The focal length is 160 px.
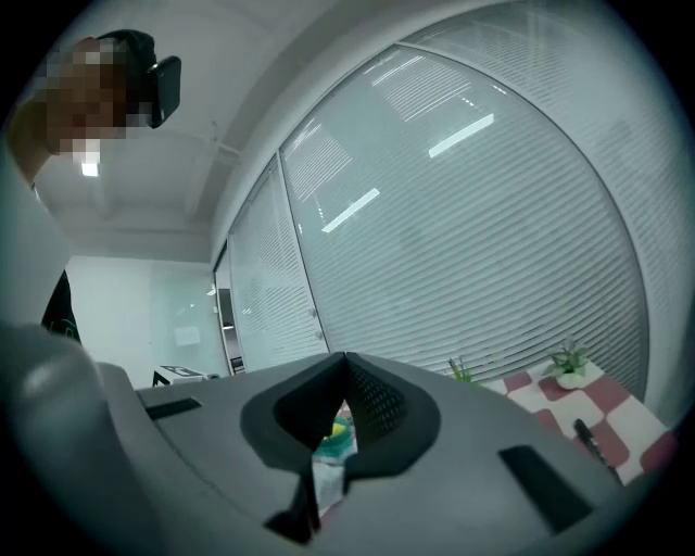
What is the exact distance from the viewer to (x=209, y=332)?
1690mm

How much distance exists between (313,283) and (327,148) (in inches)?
27.01

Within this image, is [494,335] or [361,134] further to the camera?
[361,134]

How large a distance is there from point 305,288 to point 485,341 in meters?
0.675

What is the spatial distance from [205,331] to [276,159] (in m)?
2.160

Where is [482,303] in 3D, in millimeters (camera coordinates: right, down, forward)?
(348, 73, 355)

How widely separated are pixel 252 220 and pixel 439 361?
58.55 inches

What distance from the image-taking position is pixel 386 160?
522 millimetres

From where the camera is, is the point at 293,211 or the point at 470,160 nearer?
the point at 470,160

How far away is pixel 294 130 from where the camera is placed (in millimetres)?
894

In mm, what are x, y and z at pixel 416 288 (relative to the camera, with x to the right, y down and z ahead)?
(200, 38, 465)

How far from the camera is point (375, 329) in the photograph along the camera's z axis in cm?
54.1

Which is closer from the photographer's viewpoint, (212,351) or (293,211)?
(293,211)

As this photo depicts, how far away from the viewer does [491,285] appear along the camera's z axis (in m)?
0.343

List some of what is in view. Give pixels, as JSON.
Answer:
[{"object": "pouch", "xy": [335, 440]}]

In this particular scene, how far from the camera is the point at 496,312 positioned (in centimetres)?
33.2

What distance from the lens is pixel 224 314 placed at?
1.977 meters

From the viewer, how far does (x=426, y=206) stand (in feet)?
1.465
